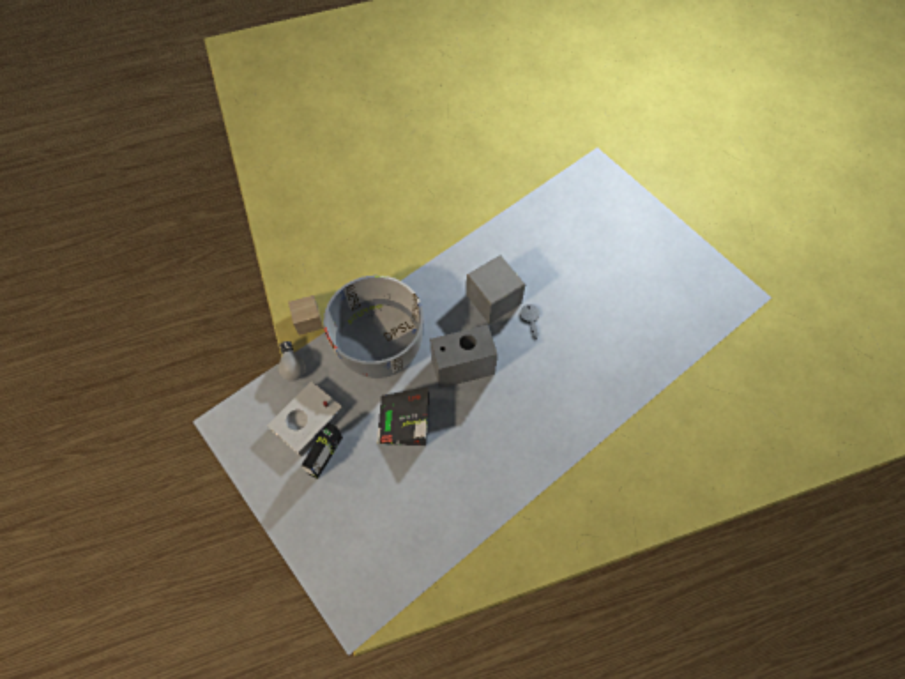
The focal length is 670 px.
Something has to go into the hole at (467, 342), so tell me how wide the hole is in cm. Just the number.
1.9
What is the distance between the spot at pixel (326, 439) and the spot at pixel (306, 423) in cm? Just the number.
5.2
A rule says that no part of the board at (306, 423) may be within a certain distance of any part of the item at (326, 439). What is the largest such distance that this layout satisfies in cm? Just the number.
0.8
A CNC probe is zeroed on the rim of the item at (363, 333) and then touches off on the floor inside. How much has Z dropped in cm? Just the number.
5.4
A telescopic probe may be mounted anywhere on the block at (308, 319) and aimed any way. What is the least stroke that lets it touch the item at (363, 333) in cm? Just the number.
1.4
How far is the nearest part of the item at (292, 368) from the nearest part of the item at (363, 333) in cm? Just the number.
3.6
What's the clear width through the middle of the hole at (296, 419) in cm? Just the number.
2.4
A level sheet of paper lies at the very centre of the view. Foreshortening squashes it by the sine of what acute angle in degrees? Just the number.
64
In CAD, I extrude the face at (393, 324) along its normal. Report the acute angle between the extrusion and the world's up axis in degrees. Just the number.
0
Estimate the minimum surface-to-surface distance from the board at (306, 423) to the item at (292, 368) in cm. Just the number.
1.4
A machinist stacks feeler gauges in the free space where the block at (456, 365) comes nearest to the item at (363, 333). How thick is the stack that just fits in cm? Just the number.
1.2
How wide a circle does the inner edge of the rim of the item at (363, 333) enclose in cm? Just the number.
10.3
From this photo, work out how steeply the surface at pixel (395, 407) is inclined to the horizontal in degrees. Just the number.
32
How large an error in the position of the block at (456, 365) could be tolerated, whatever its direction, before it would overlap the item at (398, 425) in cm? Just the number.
1.5
